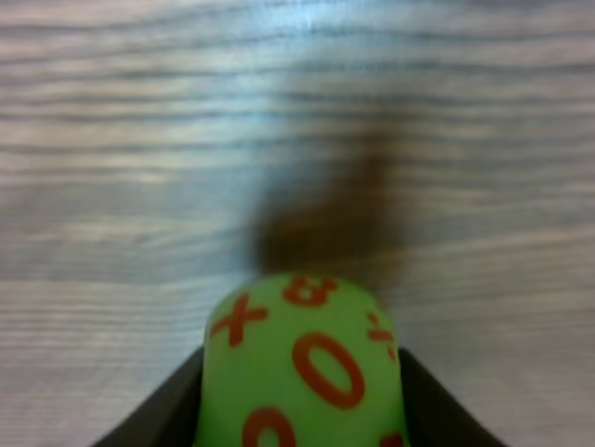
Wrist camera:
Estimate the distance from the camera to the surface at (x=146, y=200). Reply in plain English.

The estimated depth of the surface at (x=146, y=200) from the camera is 13.5 cm.

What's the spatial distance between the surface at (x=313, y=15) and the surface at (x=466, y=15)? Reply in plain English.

The surface at (x=313, y=15) and the surface at (x=466, y=15) sit about 4.2 cm from each other.

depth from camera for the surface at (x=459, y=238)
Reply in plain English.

The distance between the lens and the surface at (x=459, y=238) is 13.2 cm.

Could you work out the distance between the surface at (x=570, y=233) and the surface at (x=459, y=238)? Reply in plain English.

distance from the surface at (x=570, y=233) to the surface at (x=459, y=238) is roughly 3.5 cm

